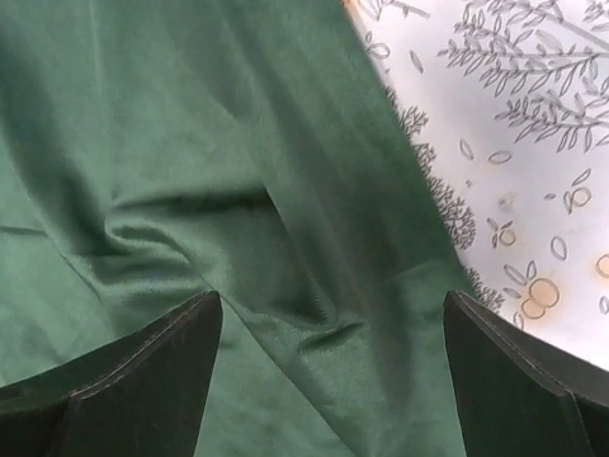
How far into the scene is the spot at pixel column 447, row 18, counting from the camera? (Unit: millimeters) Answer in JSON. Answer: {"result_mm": 172}
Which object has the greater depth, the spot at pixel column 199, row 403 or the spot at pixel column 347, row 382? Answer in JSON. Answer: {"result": "spot at pixel column 347, row 382"}
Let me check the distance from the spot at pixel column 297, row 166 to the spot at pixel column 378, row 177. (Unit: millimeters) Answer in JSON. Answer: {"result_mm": 32}
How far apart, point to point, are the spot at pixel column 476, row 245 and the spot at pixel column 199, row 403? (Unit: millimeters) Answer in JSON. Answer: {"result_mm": 114}
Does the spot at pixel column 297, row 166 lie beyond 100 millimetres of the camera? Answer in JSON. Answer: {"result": true}
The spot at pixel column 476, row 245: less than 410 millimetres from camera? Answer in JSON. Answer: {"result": true}
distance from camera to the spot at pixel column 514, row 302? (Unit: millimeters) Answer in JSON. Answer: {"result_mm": 184}
